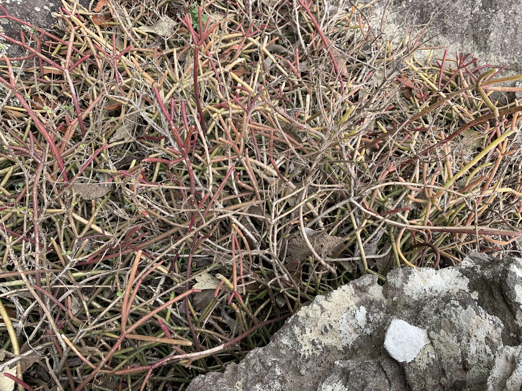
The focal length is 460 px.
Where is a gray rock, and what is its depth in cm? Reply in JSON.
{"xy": [403, 340], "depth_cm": 45.6}
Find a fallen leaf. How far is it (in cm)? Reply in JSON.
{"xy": [160, 26], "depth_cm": 71.5}
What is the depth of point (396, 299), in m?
0.51
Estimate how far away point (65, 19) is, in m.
0.69
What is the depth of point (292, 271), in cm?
59.6
